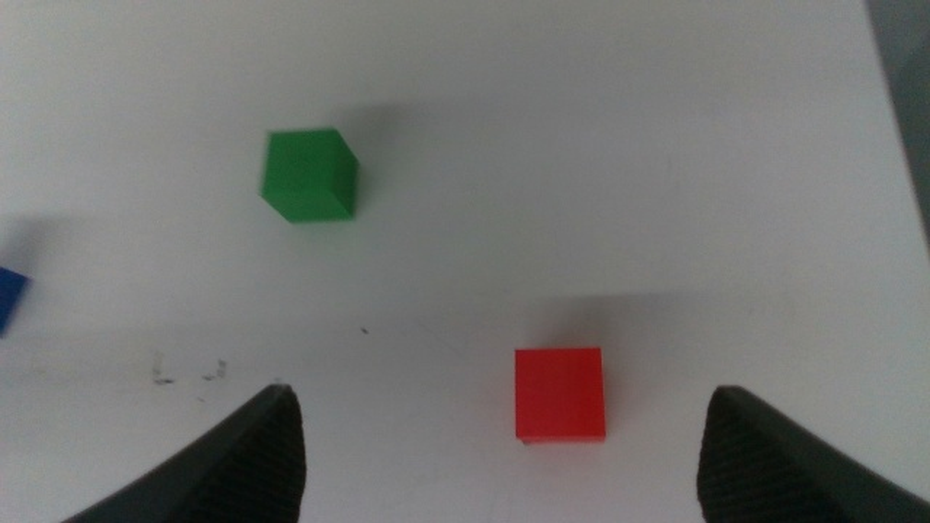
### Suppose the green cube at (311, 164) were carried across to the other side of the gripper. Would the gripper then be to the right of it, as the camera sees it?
no

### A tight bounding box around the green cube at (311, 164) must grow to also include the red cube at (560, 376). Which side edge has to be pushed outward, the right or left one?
right

